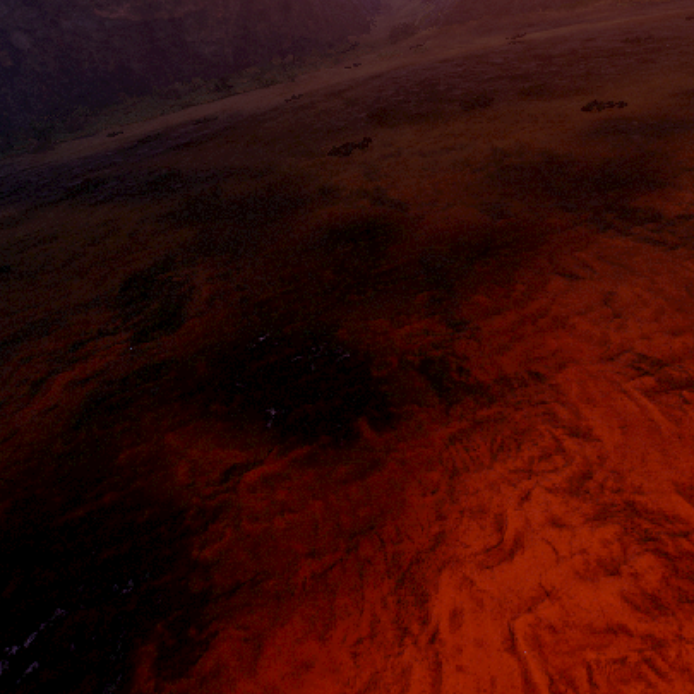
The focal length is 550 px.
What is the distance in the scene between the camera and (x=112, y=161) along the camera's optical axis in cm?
1183

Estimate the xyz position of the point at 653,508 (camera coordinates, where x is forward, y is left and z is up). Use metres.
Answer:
(2.27, -1.19, -0.61)

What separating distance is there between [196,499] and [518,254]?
9.62ft

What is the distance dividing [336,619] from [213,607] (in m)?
0.51

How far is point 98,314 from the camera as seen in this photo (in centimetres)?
486

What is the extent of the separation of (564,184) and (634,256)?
5.45 feet

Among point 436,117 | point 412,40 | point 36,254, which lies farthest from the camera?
point 412,40

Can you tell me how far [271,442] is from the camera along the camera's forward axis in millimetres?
3010

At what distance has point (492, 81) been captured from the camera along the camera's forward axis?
1086 cm

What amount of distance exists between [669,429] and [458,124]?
22.4ft

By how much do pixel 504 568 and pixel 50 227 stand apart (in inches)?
317

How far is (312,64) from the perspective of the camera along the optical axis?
22484 millimetres

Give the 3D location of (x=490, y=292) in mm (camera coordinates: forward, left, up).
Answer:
(3866, -1003, 405)

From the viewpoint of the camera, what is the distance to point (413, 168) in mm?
6741

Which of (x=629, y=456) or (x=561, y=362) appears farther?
(x=561, y=362)

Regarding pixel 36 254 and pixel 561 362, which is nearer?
pixel 561 362

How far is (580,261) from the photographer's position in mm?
3995

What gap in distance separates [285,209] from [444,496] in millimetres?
4672

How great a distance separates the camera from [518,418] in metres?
2.80

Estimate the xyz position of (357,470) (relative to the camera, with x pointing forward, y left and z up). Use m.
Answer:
(2.73, -0.04, -0.58)

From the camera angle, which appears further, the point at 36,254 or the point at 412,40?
the point at 412,40

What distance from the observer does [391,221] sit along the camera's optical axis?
536 cm

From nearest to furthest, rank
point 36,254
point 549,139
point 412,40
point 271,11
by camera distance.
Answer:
point 549,139, point 36,254, point 412,40, point 271,11
